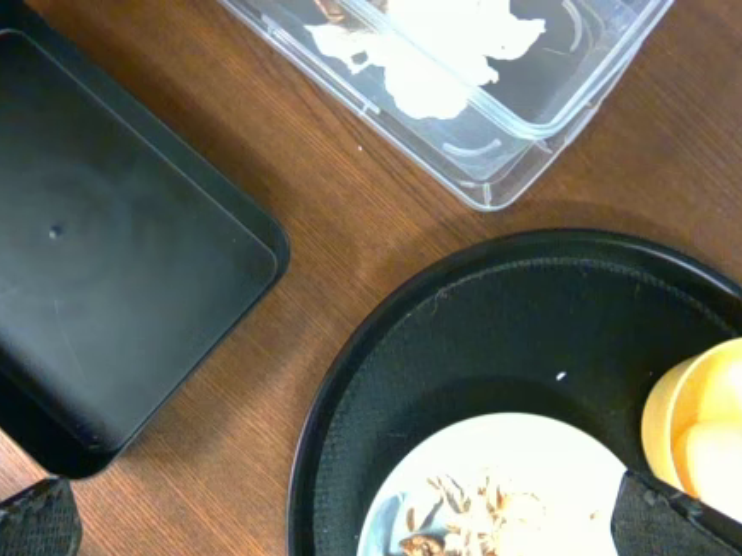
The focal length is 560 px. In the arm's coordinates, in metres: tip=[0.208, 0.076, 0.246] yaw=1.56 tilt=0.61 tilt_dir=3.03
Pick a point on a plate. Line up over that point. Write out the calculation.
Plate: at (521, 461)
Going straight down, the gripper lands at: (319, 423)
Error right in the picture ≈ 0.126 m
Error up in the picture ≈ -0.023 m
Picture right, in the arm's axes = (cos(yaw), sin(yaw)) = (cos(1.56), sin(1.56)) = (0.011, 1.000)
Picture up, in the arm's axes = (-sin(yaw), cos(yaw)) = (-1.000, 0.011)
Move = error right × picture right + error up × picture up = 0.126 × (0.011, 1.000) + (-0.023) × (-1.000, 0.011) = (0.024, 0.126) m
Target = tip + move = (0.208, 0.076) + (0.024, 0.126) = (0.232, 0.202) m
Length of the move = √(0.024² + 0.126²) = 0.128 m
Lined up before moving (within 0.02 m)? 0.128 ≥ 0.02, so no
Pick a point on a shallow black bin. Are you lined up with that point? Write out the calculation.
Shallow black bin: at (43, 239)
Going straight down, the gripper lands at: (319, 423)
Error right in the picture ≈ -0.176 m
Error up in the picture ≈ 0.112 m
Picture right, in the arm's axes = (cos(yaw), sin(yaw)) = (cos(1.56), sin(1.56)) = (0.011, 1.000)
Picture up, in the arm's axes = (-sin(yaw), cos(yaw)) = (-1.000, 0.011)
Move = error right × picture right + error up × picture up = -0.176 × (0.011, 1.000) + 0.112 × (-1.000, 0.011) = (-0.114, -0.175) m
Target = tip + move = (0.208, 0.076) + (-0.114, -0.175) = (0.094, -0.099) m
Length of the move = √((-0.114)² + (-0.175)²) = 0.209 m
Lined up (within 0.02 m)? 0.209 ≥ 0.02, so no
